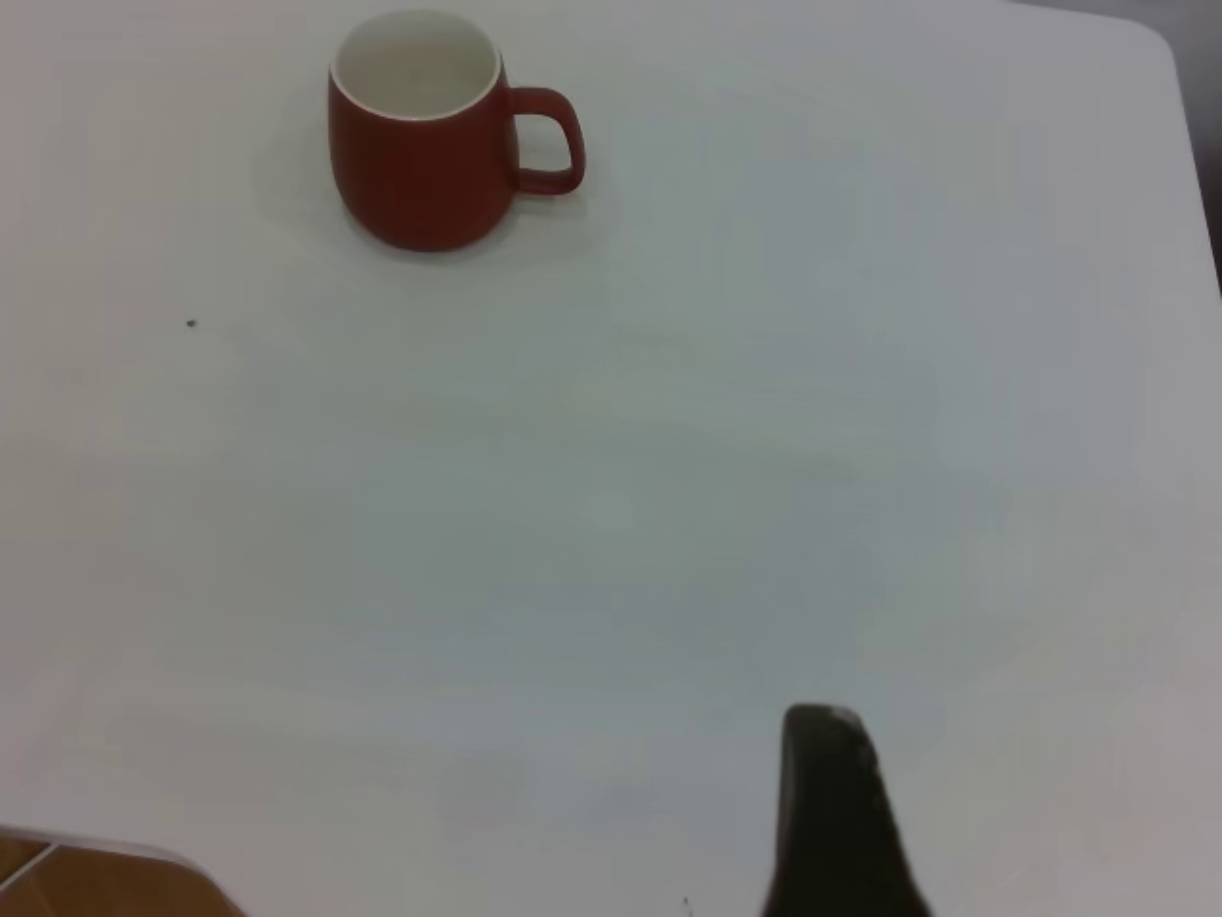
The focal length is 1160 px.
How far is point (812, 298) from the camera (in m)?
0.552
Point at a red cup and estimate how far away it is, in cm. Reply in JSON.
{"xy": [417, 144], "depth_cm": 49.7}
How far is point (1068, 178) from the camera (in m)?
0.595
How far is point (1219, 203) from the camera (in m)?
0.646
